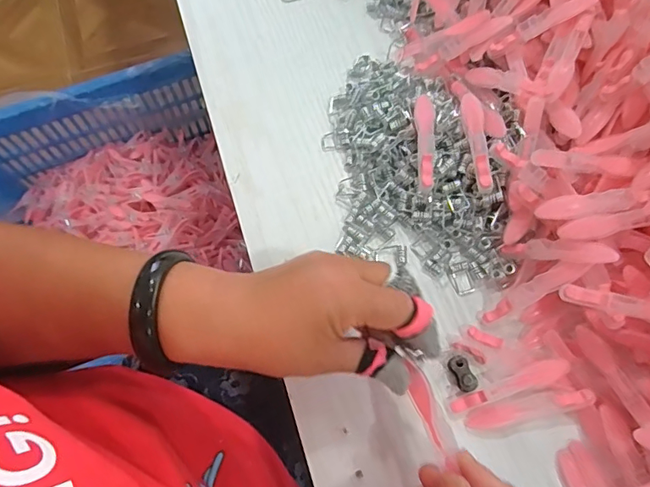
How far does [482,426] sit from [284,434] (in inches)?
8.06

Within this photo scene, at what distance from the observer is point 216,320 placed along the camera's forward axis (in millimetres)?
258

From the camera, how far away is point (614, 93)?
33.2 cm

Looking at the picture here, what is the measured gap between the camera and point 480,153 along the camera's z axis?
0.335 metres

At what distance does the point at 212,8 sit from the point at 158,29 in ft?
3.947

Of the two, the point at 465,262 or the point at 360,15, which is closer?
the point at 465,262

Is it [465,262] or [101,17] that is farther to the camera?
[101,17]

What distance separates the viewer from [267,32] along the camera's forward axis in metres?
0.445

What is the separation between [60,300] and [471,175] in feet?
0.900

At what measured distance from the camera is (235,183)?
37.8cm

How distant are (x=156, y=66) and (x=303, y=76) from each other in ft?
1.746

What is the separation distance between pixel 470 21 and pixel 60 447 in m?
0.398

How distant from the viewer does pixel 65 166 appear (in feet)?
3.150

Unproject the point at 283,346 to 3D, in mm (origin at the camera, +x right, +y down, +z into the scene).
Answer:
(-22, 54, 255)

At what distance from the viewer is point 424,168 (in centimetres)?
34.5

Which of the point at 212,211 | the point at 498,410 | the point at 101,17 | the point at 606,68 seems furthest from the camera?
the point at 101,17

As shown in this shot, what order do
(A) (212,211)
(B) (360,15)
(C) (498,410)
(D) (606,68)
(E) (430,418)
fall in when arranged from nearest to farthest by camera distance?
(E) (430,418) → (C) (498,410) → (D) (606,68) → (B) (360,15) → (A) (212,211)

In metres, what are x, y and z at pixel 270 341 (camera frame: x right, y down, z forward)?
(-0.029, 0.052, 0.255)

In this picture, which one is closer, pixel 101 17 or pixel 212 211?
pixel 212 211

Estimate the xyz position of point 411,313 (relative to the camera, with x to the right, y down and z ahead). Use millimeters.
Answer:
(46, 37, 255)

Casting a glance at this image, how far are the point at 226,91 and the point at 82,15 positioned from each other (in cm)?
138.2

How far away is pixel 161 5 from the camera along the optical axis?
4.922 ft

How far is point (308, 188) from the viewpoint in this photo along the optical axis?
0.378 m
